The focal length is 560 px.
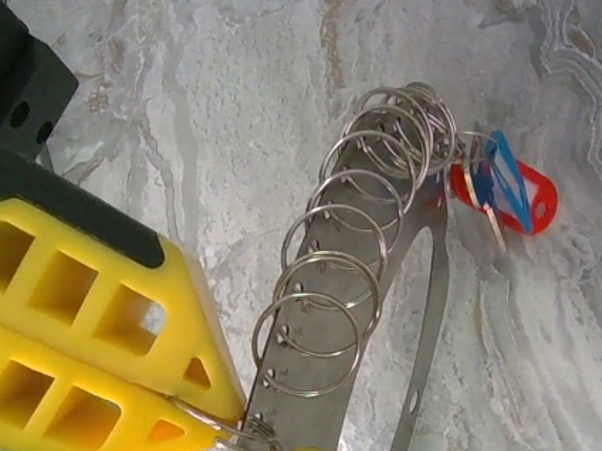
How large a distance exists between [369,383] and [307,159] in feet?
0.370

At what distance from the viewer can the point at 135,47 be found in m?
0.378

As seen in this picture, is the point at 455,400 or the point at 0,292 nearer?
the point at 0,292

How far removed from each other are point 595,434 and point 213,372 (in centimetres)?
14.5

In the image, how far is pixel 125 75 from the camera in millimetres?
374

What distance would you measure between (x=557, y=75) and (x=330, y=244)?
14.9 centimetres

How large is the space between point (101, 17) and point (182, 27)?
92 mm

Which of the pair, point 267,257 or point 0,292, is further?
point 267,257

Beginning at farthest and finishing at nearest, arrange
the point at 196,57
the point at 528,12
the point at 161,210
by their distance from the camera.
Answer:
1. the point at 196,57
2. the point at 161,210
3. the point at 528,12

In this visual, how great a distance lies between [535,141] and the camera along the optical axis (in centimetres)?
22.2

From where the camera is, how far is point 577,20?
0.753ft

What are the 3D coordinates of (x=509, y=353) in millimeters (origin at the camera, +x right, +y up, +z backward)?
(76, -47, -201)

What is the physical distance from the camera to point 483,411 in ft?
0.652

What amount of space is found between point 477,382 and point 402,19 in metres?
0.172

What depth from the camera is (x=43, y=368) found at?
0.088 m

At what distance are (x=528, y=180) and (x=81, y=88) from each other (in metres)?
0.319

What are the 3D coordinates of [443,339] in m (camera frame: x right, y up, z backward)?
(0.055, -0.045, -0.215)

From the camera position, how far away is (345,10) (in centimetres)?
29.3

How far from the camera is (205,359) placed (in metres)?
0.099

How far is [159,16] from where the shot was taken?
374 millimetres

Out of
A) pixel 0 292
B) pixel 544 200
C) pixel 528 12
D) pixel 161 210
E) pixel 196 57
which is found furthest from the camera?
pixel 196 57

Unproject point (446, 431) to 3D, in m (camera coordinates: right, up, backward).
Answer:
(0.054, -0.077, -0.203)
